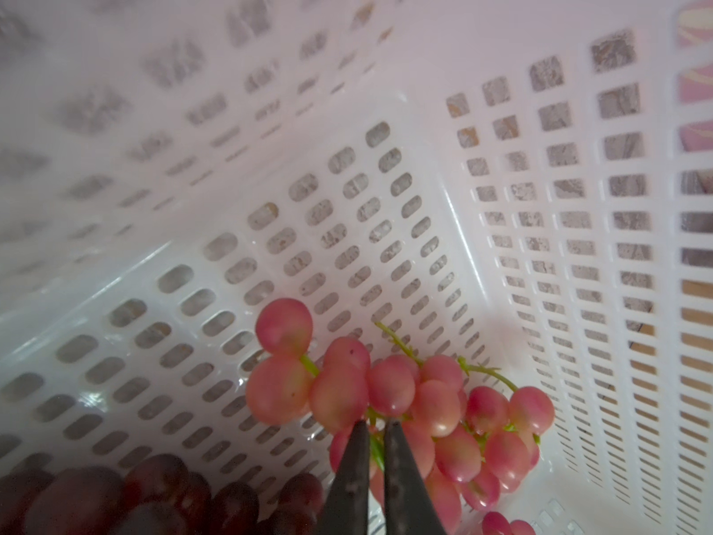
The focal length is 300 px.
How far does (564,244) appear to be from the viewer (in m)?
0.098

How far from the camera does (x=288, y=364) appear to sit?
3.94 inches

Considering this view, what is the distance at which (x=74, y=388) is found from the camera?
96 mm

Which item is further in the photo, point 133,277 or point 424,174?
point 424,174

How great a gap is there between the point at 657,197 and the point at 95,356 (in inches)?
6.35

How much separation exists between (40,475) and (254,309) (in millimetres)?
73

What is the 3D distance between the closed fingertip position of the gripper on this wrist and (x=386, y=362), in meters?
0.022

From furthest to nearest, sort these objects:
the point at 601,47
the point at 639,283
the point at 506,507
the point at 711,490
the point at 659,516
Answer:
the point at 506,507, the point at 659,516, the point at 711,490, the point at 639,283, the point at 601,47

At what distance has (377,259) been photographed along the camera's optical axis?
4.70 inches

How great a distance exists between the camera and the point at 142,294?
9.5 centimetres

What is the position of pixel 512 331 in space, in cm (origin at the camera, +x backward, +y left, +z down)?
(-15.0, -8.1, 3.1)

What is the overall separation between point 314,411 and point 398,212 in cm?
7.3

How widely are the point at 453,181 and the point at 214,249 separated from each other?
0.291ft

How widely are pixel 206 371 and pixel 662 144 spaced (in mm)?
143

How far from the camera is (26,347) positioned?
0.088 meters

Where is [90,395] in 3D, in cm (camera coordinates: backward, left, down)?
(-9.8, 8.1, 3.6)

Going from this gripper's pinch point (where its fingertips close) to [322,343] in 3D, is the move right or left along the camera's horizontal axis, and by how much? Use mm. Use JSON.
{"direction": "left", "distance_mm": 20}

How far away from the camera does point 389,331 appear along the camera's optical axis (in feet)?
0.424

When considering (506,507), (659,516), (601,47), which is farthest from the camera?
(506,507)

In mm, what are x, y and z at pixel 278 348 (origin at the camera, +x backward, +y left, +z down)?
(-102, 25, 25)

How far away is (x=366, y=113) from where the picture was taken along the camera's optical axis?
0.101m

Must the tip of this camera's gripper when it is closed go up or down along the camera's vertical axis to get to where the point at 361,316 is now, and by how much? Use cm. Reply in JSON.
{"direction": "up", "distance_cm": 3.0}

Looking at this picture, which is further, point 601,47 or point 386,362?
point 386,362

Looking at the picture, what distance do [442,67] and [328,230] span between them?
2.37 inches

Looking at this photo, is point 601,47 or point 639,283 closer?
point 601,47

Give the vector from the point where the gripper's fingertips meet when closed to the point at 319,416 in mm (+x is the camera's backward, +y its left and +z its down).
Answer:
(-3, 19, -4)

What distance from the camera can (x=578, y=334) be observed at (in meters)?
0.119
